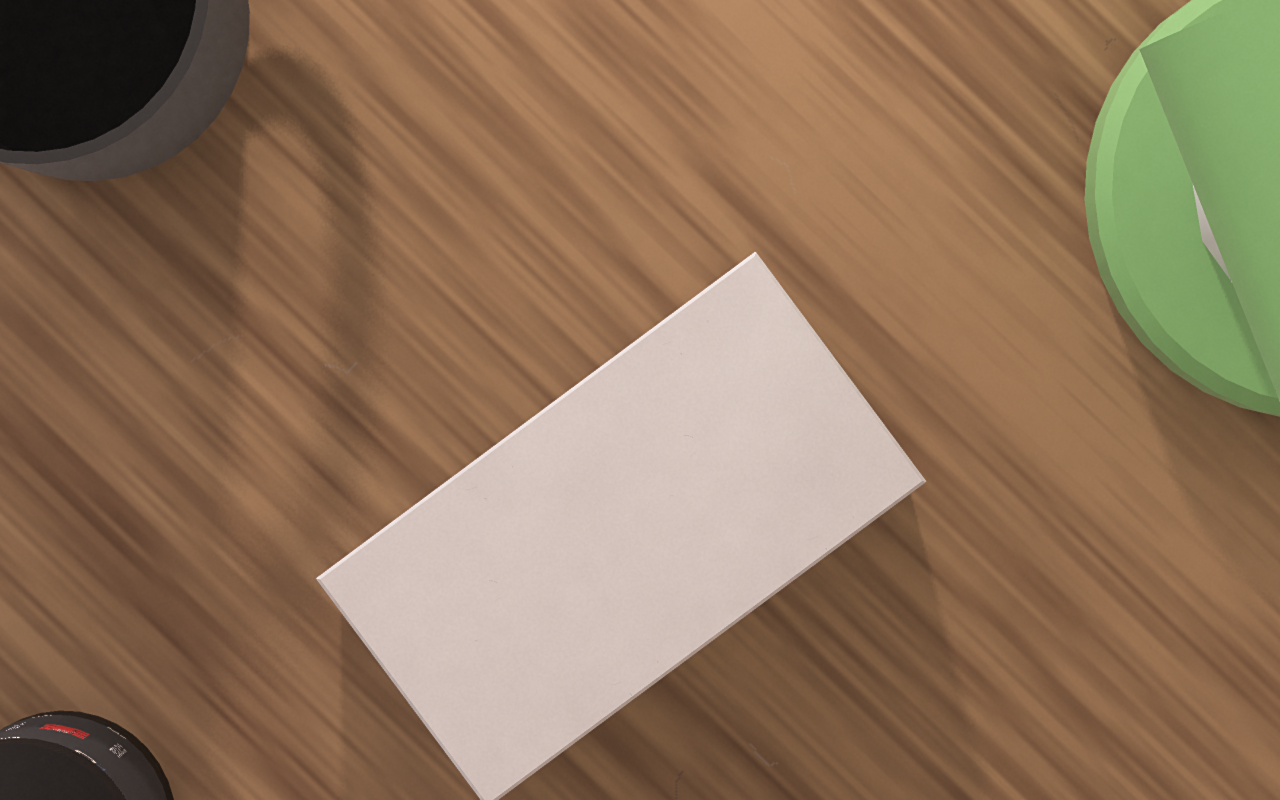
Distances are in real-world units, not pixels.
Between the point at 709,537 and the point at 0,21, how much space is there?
0.804ft

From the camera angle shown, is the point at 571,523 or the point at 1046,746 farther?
the point at 1046,746

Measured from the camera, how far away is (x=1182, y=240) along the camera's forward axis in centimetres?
117.0

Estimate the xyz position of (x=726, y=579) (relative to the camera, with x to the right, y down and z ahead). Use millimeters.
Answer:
(21, 44, 1115)

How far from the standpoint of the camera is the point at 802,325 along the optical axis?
1114mm

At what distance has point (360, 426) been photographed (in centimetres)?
120.6

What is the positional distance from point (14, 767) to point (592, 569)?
14.9 centimetres

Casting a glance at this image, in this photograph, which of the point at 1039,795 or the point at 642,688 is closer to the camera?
the point at 642,688

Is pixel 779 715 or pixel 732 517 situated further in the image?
pixel 779 715

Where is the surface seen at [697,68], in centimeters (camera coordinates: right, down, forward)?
(1.5, -8.8, 120.4)

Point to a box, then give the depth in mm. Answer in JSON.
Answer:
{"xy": [621, 529], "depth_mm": 1115}

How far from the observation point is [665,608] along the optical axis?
1.11m

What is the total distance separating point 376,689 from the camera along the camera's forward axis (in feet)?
3.96

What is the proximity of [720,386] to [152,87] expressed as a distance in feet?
0.62

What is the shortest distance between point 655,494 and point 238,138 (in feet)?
0.56

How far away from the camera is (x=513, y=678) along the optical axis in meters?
1.11

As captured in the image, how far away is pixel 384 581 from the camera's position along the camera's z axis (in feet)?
3.66

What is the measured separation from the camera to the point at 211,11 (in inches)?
43.30
